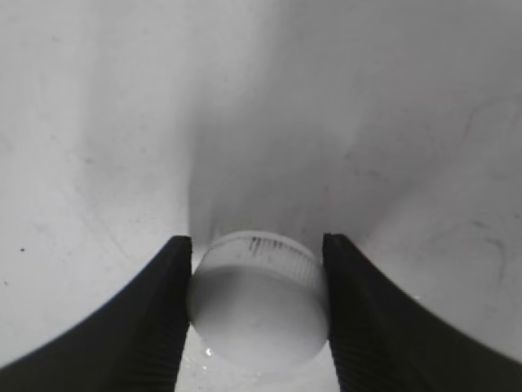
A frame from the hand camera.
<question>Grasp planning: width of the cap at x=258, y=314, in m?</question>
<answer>Something like 0.036 m.</answer>
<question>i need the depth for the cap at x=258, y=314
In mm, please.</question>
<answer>That's 103 mm.</answer>
